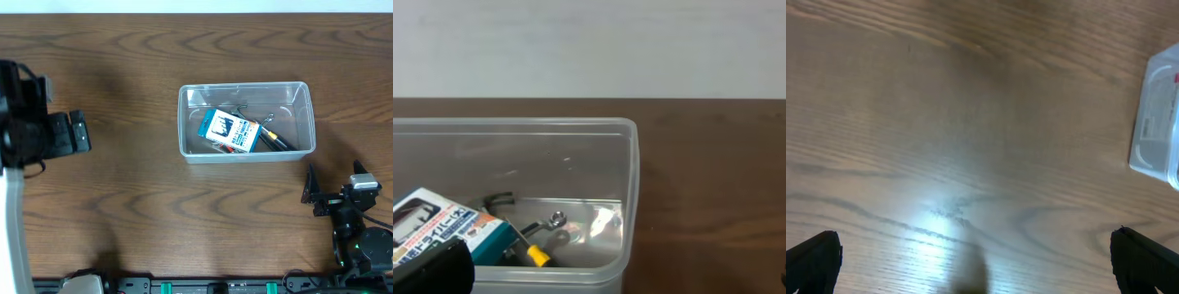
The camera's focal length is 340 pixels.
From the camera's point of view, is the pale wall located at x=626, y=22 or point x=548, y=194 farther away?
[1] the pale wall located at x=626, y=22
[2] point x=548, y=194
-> [1] the pale wall located at x=626, y=22
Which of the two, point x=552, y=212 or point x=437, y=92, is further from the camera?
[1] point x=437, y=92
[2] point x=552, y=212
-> [1] point x=437, y=92
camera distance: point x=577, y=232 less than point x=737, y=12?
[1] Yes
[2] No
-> [1] Yes
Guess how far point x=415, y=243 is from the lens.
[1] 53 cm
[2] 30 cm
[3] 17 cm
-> [2] 30 cm
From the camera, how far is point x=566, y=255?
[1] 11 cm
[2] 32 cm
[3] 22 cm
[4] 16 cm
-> [2] 32 cm
